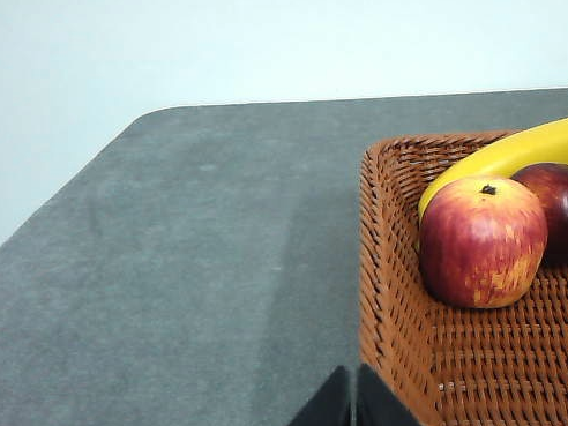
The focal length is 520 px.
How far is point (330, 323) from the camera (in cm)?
32.0
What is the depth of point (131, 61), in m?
0.669
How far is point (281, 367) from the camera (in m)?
0.291
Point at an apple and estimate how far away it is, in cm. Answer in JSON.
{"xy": [481, 225], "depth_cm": 27.2}
